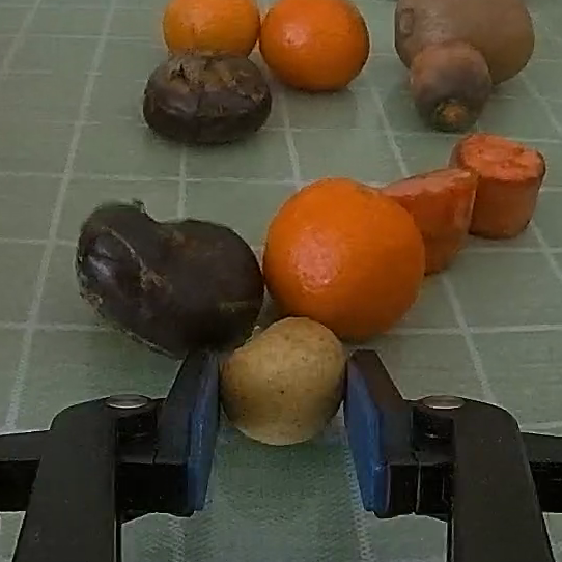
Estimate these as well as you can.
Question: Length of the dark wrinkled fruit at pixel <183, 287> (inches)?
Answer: I make the dark wrinkled fruit at pixel <183, 287> about 1.7 in.

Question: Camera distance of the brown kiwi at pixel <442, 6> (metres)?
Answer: 0.295 m, roughly.

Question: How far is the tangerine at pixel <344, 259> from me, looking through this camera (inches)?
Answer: Maybe 6.8 in.

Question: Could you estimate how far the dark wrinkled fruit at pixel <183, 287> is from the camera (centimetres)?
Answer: Approximately 16.3 cm.

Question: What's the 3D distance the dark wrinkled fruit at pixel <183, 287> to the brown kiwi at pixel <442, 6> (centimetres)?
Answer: I get 18.1 cm.

